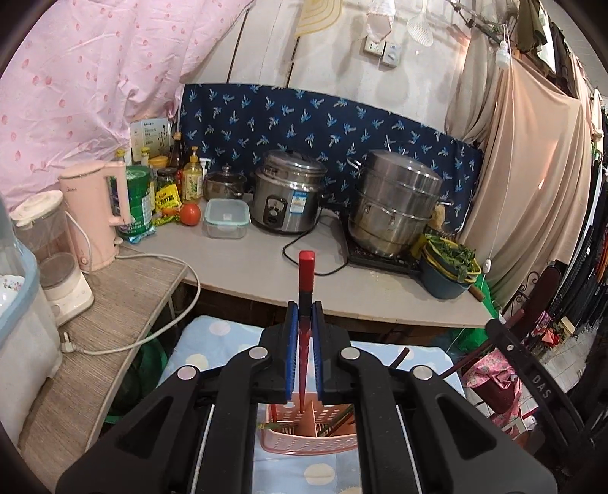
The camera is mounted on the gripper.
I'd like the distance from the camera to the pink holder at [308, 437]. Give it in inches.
7.9 in
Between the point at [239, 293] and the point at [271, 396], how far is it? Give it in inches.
19.8 in
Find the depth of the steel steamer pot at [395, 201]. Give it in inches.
25.8 in
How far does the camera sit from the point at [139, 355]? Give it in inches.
19.3 in
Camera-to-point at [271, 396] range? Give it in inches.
2.5 in
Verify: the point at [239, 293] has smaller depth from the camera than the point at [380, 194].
Yes
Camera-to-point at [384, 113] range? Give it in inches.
32.5 in
